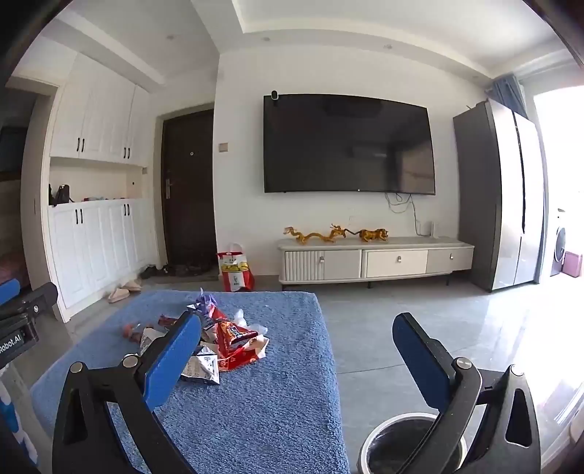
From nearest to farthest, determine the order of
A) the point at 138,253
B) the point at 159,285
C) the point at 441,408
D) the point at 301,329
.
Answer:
1. the point at 441,408
2. the point at 301,329
3. the point at 159,285
4. the point at 138,253

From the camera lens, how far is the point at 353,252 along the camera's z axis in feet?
5.484

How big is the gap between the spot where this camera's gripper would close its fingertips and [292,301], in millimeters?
493

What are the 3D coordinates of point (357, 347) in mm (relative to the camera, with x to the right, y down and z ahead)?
(319, 519, 1075)

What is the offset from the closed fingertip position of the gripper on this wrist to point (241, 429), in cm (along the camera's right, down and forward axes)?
(-7.5, 20.2, 9.0)

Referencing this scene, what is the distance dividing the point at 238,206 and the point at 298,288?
34.38 inches

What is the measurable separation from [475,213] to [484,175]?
0.381 meters

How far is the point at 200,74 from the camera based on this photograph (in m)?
1.944

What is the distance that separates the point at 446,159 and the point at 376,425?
2298mm

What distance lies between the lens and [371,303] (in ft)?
5.151

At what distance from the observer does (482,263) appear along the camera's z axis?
154.3cm

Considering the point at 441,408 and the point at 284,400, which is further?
the point at 284,400

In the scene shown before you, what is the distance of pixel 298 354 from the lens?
1.269 feet

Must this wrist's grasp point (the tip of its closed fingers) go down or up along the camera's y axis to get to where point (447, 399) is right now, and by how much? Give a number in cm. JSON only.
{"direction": "down", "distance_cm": 1.9}

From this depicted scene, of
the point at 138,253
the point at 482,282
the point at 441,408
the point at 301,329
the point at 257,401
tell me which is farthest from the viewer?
the point at 138,253

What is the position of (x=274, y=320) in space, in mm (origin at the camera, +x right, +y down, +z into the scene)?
(-53, 171, 518)

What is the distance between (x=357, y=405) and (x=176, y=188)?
2890mm

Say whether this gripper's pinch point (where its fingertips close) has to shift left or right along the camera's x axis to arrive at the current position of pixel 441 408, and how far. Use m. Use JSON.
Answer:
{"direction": "right", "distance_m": 0.055}

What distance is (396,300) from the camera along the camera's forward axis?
5.155 ft

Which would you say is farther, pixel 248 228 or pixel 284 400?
pixel 248 228

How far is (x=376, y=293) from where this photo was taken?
1732mm

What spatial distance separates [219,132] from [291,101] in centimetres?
71.2

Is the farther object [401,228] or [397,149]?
[401,228]

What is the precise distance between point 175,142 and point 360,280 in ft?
8.951

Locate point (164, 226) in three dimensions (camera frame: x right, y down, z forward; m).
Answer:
(-1.731, -0.284, 2.588)

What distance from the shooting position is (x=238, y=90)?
1.691 metres

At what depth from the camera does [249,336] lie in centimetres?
37.9
